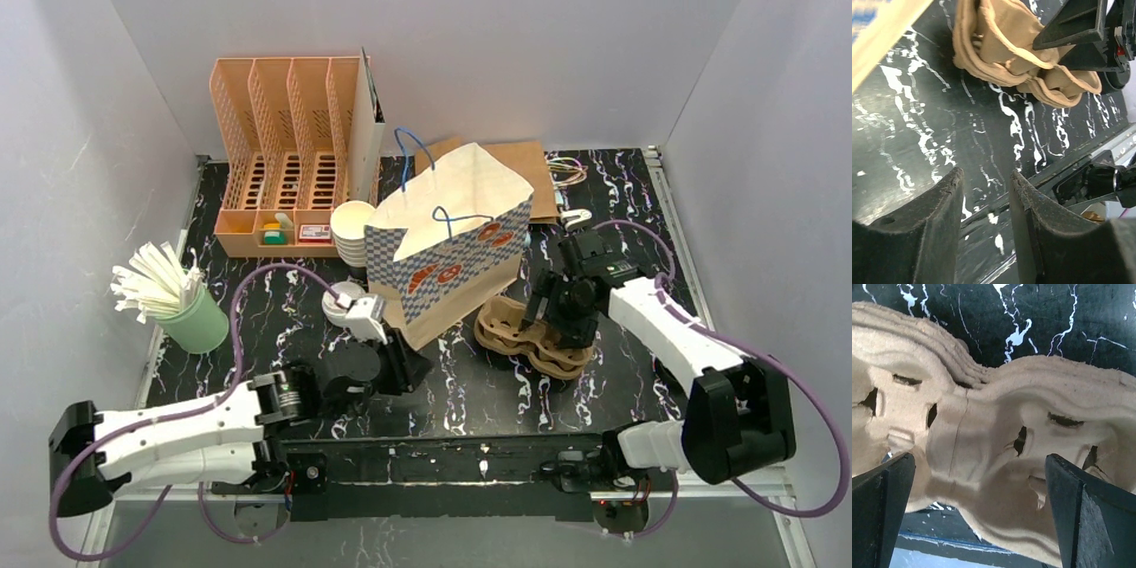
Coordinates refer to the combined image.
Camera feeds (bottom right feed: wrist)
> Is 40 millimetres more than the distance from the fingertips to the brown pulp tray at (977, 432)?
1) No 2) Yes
2
